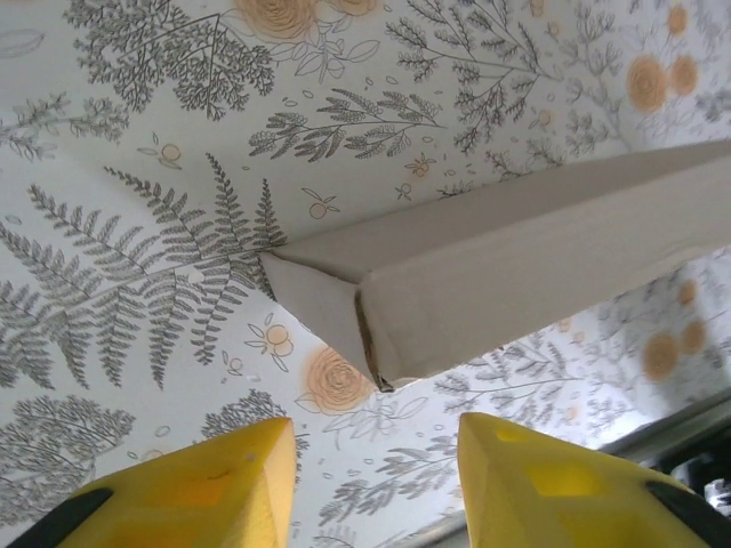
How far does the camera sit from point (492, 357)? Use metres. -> 0.281
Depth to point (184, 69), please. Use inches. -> 7.9
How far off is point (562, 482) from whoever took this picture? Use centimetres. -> 7.2
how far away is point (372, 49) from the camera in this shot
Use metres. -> 0.233
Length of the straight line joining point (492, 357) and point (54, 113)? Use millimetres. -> 260
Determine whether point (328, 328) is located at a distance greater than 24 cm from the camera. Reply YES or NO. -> NO
